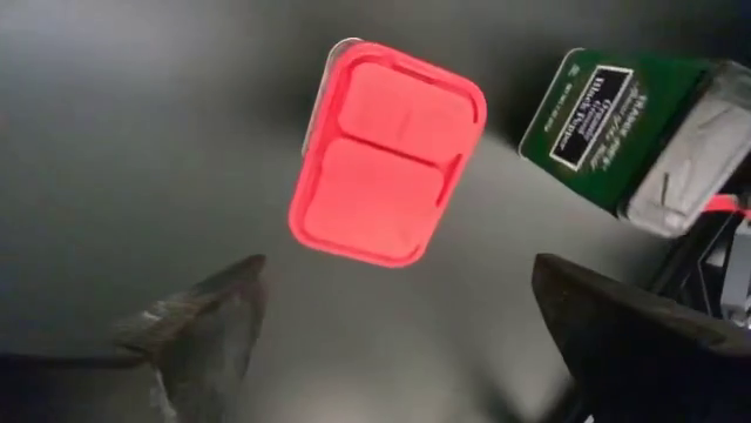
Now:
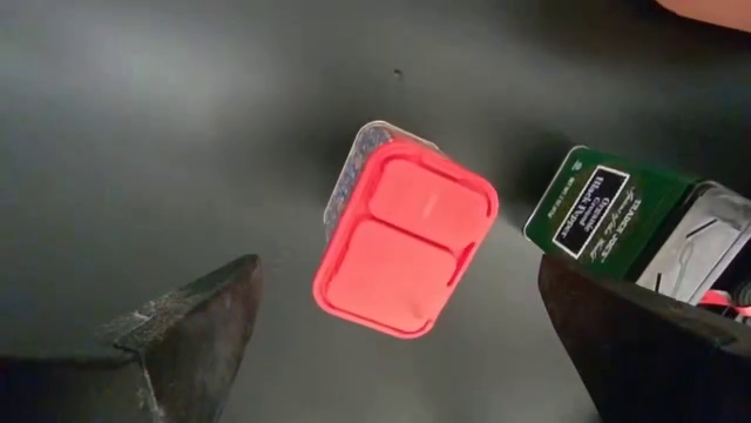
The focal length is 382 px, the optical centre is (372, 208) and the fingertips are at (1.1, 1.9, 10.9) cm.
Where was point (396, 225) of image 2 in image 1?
[370, 140]
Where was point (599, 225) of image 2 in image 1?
[599, 130]
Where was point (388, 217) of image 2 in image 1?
[361, 133]
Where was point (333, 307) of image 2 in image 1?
[314, 239]
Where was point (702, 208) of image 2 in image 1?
[717, 94]
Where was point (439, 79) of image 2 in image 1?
out of view
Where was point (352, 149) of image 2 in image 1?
[324, 75]
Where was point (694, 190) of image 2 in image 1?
[708, 75]
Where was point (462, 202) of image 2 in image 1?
[443, 107]
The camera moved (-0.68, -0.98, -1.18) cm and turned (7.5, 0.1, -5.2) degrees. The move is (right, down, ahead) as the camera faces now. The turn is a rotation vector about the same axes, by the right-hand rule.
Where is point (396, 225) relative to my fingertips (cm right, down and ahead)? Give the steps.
Match in image 1: (370, 140)
Lens distortion: small
Corrected for the turn = (370, 140) rotated by (-7.5, -0.1, 5.2) degrees = (373, 191)
Disparity in y = 191 - 225 = -34 px
Pixels from centre = 191 - 208 = -17 px
Depth = (focal length * move down - pixels from centre * move ahead) / disparity = (382 * (-0.98) - (-17) * (-1.18)) / (-34) = (-374.36 - 20.06) / (-34) = -394.42 / (-34) = 11.6 cm
Right of the camera = (x - centre x) * depth / focal length = (396 - 372) * 11.6 / 382 = 0.7 cm
Down from the camera = (y - centre y) * depth / focal length = (225 - 208) * 11.6 / 382 = 0.5 cm
Offset = (right, down, depth) - fingertips = (0.7, 0.5, 11.6) - (1.1, 1.9, 10.9) = (-0.4, -1.4, 0.7) cm
Would the fingertips close on that exact spot? maybe
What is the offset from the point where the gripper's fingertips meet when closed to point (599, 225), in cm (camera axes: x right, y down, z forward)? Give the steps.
Match in image 1: (599, 130)
Lens distortion: small
Corrected for the turn = (599, 130) rotated by (-7.5, -0.1, 5.2) degrees = (599, 201)
Disparity in y = 201 - 225 = -24 px
Pixels from centre = 201 - 208 = -7 px
Depth = (focal length * move down - pixels from centre * move ahead) / disparity = (382 * (-0.98) - (-7) * (-1.18)) / (-24) = (-374.36 - 8.26) / (-24) = -382.62 / (-24) = 15.9 cm
Right of the camera = (x - centre x) * depth / focal length = (599 - 372) * 15.9 / 382 = 9.4 cm
Down from the camera = (y - centre y) * depth / focal length = (225 - 208) * 15.9 / 382 = 0.7 cm
Offset = (right, down, depth) - fingertips = (9.4, 0.7, 15.9) - (1.1, 1.9, 10.9) = (8.3, -1.2, 5.0) cm
Would the fingertips close on that exact spot? no
